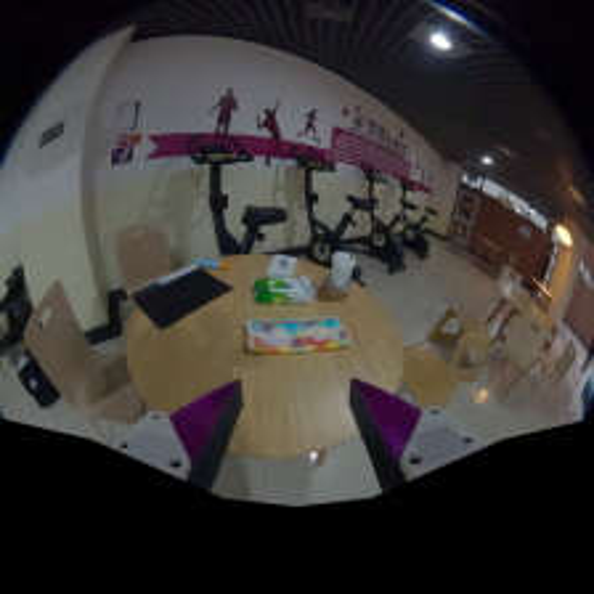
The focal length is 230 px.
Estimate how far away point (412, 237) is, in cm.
416.5
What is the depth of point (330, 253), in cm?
245.1
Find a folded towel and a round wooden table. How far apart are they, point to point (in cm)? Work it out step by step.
Folded towel: at (295, 335), depth ≈ 64.7 cm
Round wooden table: at (213, 372), depth ≈ 50.9 cm
Offset across the image ≈ 20.9 cm
Depth offset = 64.7 − 50.9 = 13.8 cm
Straight-line distance = √(offset across the image² + depth offset²) = √(20.9² + 13.8²) = 25.0 cm
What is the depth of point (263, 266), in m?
1.014
